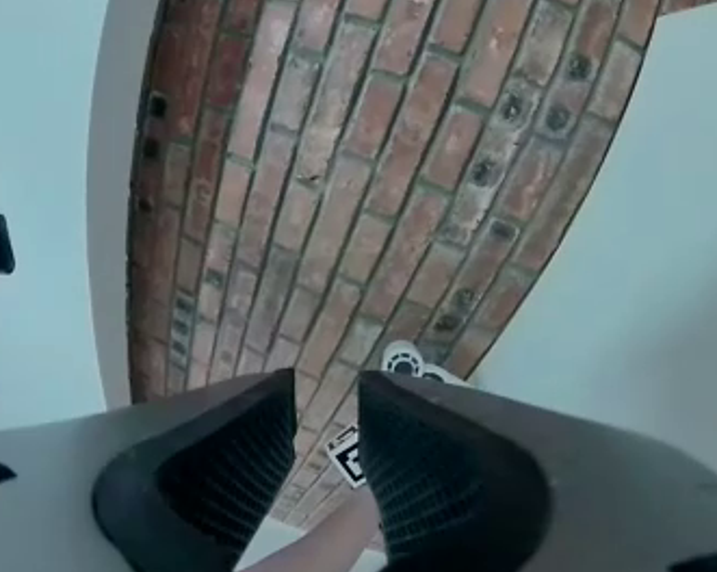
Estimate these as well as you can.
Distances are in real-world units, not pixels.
The estimated distance from the point at (x=89, y=228) to the point at (x=319, y=419) is 23 in.
The distance from the point at (x=120, y=404) to the point at (x=61, y=302) is 15 in.
In camera coordinates, the point at (x=382, y=401) has a depth of 4 in.
Measured from the camera, the point at (x=319, y=419) is 28 in away.
Taking depth into account, the point at (x=382, y=401) and the point at (x=137, y=289) are 28 in apart.
The camera sees the point at (x=89, y=228) at a depth of 16 in.
The point at (x=137, y=289) has a depth from the camera of 25 in.
